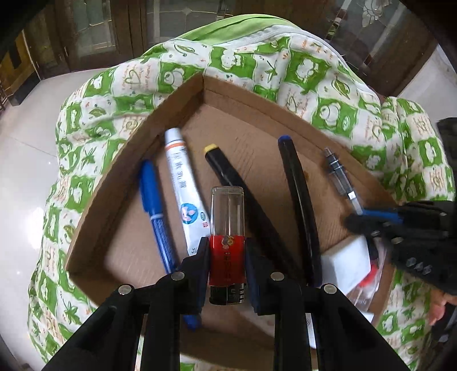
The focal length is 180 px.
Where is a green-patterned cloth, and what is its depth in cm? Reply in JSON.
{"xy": [276, 61], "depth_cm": 12.5}
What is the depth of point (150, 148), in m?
0.132
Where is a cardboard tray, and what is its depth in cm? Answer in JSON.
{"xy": [113, 249], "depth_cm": 11.5}
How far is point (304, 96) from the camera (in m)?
0.140
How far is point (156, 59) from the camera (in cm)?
12.3
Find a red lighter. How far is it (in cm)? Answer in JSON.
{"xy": [227, 278], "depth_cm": 10.5}
